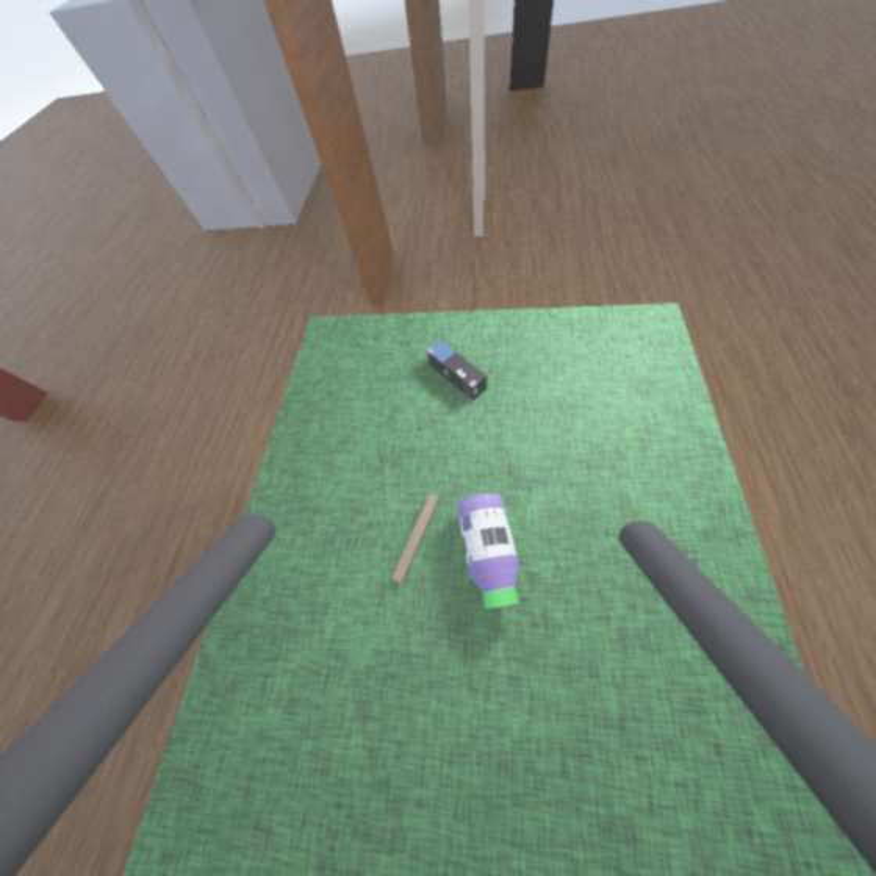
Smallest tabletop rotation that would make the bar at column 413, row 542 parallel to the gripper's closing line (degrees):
68
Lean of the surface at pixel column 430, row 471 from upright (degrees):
90
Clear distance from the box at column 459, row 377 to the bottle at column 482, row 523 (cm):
13.9
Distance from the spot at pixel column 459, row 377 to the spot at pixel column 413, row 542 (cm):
20.3
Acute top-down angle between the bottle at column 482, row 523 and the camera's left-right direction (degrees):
81
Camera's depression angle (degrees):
62
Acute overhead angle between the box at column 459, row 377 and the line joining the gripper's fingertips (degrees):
47
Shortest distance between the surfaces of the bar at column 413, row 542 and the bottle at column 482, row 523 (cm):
2.8
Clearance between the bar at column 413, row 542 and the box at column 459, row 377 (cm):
13.5
